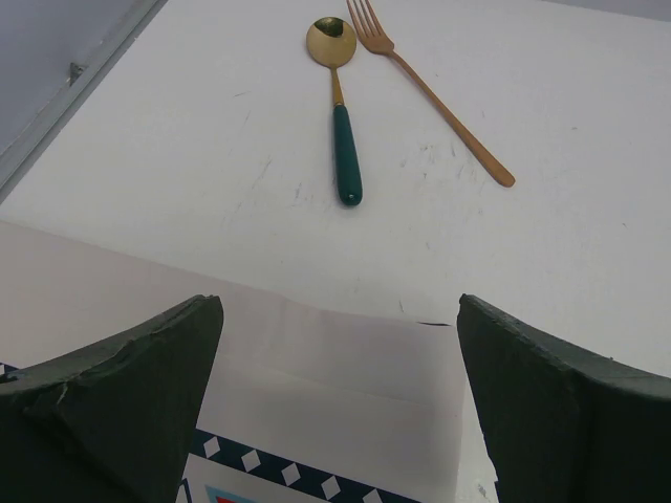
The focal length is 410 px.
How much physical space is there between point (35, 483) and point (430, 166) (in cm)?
25.5

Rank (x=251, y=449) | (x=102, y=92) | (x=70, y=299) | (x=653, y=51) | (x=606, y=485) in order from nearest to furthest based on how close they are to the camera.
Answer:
(x=606, y=485), (x=251, y=449), (x=70, y=299), (x=102, y=92), (x=653, y=51)

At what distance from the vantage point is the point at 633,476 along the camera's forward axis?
2.45 inches

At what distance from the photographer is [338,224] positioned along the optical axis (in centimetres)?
24.6

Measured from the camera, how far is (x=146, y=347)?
9.5cm

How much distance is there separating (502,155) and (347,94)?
0.12 m

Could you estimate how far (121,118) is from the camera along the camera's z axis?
0.28 meters

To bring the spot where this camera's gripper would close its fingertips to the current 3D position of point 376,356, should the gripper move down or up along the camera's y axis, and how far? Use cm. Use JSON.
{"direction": "down", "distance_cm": 3.2}

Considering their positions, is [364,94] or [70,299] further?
[364,94]

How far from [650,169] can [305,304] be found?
0.26m

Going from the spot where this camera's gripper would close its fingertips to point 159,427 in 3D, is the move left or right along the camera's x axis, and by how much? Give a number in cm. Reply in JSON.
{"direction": "left", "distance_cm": 4.4}

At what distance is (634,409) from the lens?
6.0cm

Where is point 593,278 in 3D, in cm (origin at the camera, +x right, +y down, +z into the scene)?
(14.9, 1.3, 23.4)

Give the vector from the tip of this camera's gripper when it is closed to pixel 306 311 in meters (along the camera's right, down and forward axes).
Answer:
(-0.015, 0.011, 0.067)

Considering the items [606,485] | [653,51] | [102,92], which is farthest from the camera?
[653,51]

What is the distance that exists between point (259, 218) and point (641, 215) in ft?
0.79

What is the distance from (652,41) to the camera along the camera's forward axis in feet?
1.20

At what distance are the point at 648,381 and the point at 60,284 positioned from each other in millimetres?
250

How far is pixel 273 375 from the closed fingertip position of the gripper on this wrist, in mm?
70

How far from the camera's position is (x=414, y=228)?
0.25 meters

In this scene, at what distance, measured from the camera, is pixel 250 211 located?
9.76 inches

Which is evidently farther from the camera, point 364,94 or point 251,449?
point 364,94

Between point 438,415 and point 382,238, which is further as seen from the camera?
point 382,238

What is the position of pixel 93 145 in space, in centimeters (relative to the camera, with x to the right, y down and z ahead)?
(-16.1, -7.4, 27.1)

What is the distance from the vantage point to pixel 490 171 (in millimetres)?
272

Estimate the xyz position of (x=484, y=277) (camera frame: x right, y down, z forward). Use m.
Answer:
(0.084, 0.012, 0.232)

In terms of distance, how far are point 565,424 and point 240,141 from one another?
25.2cm
